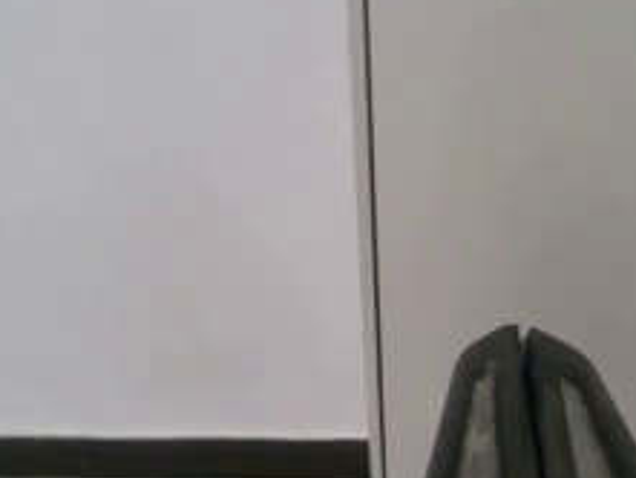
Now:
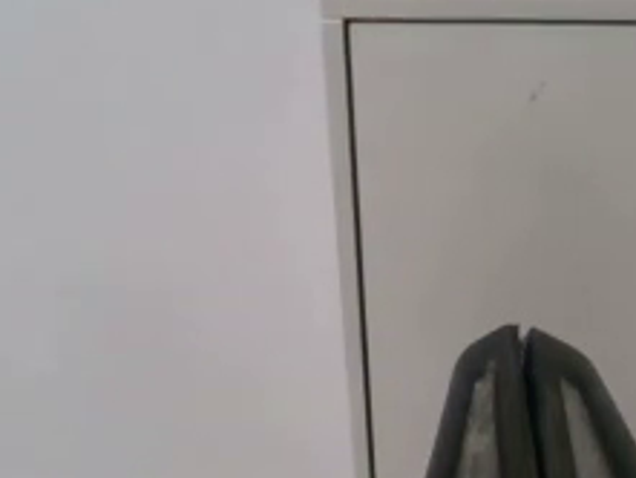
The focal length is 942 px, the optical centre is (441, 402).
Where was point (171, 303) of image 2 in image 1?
[199, 222]
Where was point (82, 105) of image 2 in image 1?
[127, 35]
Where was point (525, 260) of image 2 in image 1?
[509, 140]
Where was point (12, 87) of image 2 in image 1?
[67, 19]
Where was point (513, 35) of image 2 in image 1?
out of view
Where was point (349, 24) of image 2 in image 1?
out of view
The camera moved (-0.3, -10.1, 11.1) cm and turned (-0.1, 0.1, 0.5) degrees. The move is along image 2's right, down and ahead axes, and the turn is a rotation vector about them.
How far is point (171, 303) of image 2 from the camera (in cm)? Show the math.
In image 1: (199, 222)
Lens distortion: small
Without the rotation = (199, 222) rotated by (0.1, -0.1, -0.5) degrees = (196, 222)
Disparity in y = 222 - 303 = -81 px
Pixels from centre = 222 - 402 = -180 px
Depth = (focal length × move down - pixels from centre × move ahead) / disparity = (942 × (-10.1) - (-180) × 11.1) / (-81) = (-9514.2 - (-1998)) / (-81) = -7516.2 / (-81) = 92.8 cm
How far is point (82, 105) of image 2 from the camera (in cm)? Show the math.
In image 1: (127, 35)
Lens distortion: small
Without the rotation = (127, 35) rotated by (0.1, -0.1, -0.5) degrees = (122, 36)
Disparity in y = 36 - 105 = -69 px
Pixels from centre = 36 - 402 = -366 px
Depth = (focal length × move down - pixels from centre × move ahead) / disparity = (942 × (-10.1) - (-366) × 11.1) / (-69) = (-9514.2 - (-4062.6)) / (-69) = -5451.6 / (-69) = 79.0 cm
